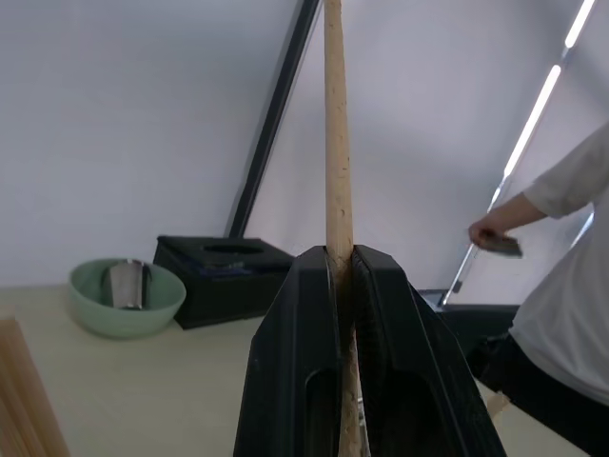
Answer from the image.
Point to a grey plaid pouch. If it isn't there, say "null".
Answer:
null
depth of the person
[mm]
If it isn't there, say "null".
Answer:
Its depth is about 856 mm.
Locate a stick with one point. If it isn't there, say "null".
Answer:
x=337, y=144
